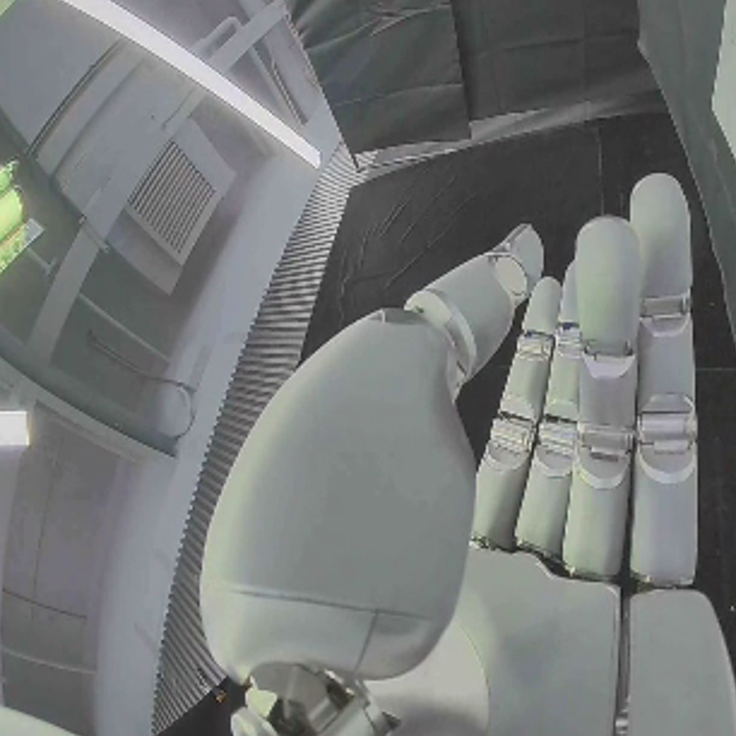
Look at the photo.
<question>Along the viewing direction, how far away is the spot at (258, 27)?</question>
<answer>around 5.4 feet</answer>
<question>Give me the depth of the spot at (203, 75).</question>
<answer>around 3.8 feet</answer>
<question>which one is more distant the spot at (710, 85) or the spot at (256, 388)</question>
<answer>the spot at (256, 388)</answer>
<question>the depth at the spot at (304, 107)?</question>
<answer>around 7.5 feet</answer>
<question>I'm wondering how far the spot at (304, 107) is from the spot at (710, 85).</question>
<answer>around 8.9 feet</answer>
